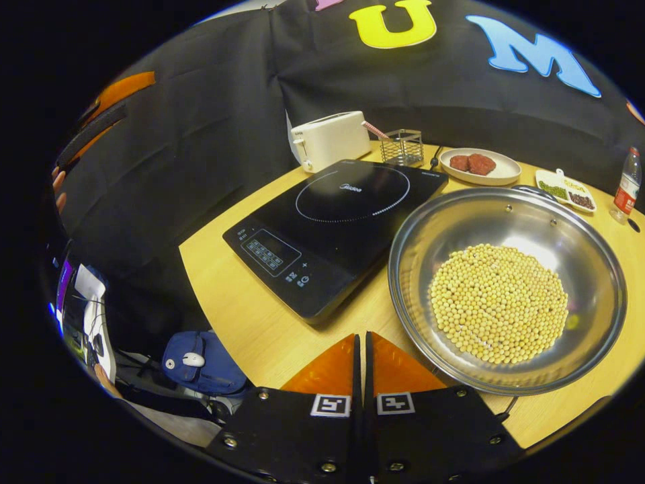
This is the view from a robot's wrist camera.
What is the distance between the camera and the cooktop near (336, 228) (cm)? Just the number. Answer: 27.7
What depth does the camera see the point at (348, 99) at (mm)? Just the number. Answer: 688
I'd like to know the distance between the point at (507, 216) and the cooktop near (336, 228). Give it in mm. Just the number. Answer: 234
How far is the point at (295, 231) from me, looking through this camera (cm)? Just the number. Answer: 29.7
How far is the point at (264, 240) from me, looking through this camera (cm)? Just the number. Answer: 29.9
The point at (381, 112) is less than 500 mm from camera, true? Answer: no
